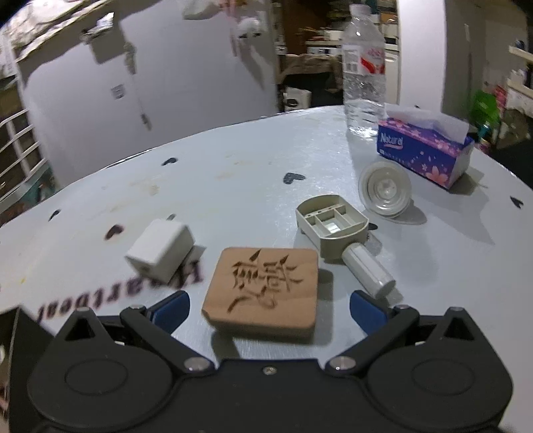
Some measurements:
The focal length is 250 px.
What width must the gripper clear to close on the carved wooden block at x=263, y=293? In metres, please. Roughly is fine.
Around 0.07 m across.
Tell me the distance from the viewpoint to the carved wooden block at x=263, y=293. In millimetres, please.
The camera is 161 mm from the carved wooden block at x=263, y=293.
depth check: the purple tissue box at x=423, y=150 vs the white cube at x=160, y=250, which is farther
It's the purple tissue box.
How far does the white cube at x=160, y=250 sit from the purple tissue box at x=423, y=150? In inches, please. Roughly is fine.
Approximately 12 in.
